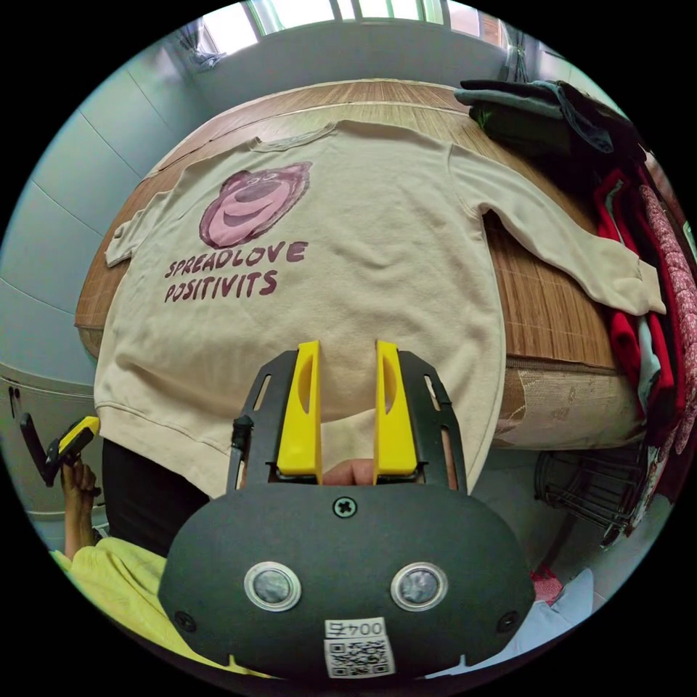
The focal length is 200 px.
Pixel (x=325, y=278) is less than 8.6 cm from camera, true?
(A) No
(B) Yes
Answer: A
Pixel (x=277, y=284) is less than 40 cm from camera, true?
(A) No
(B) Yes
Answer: B
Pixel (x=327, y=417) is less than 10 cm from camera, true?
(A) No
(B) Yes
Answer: A
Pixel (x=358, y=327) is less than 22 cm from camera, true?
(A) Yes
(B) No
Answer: A
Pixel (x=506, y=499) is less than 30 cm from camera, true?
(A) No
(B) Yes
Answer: A
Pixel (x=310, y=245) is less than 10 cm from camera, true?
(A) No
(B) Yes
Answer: A
